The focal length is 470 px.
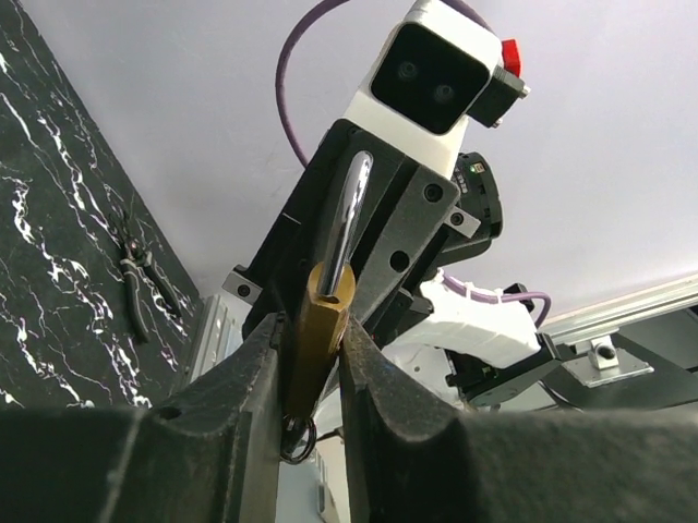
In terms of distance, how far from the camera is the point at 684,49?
652 millimetres

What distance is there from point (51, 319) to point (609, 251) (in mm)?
847

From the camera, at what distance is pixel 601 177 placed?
29.77 inches

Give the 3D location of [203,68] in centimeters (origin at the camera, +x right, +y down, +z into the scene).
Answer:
(-19.8, -26.3, 62.7)

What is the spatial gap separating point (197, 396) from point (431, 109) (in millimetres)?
169

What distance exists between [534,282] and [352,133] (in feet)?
2.490

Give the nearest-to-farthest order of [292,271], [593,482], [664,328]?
[593,482] → [292,271] → [664,328]

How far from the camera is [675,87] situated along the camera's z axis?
68.1 centimetres

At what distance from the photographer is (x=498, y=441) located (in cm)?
3.3

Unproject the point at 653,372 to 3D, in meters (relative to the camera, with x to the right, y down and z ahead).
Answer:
(0.551, 0.201, 0.882)

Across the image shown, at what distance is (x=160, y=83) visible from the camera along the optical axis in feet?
2.062

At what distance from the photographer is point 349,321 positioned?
0.433 ft

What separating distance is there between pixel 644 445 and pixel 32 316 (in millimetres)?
476

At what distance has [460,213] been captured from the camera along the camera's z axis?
21.5cm

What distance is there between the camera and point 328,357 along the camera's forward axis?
0.121 meters

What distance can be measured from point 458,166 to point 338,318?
7.79 inches

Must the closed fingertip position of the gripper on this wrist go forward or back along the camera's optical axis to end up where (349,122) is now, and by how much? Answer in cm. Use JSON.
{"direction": "forward", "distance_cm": 5.3}

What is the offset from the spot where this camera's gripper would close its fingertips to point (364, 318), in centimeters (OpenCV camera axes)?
(1.8, 0.2, 2.3)

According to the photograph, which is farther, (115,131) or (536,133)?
(536,133)

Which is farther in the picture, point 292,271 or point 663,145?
point 663,145

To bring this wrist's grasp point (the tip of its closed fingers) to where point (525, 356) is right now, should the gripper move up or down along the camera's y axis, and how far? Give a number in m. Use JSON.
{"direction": "down", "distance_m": 0.076}

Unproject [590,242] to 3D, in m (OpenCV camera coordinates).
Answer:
(0.412, -0.033, 0.831)

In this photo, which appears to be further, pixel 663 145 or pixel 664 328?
pixel 664 328

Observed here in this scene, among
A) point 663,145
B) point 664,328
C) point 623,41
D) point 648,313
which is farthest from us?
point 664,328

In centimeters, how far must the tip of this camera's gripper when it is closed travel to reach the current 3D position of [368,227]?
5.5

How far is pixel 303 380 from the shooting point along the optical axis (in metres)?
0.125

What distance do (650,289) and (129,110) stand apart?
940 mm
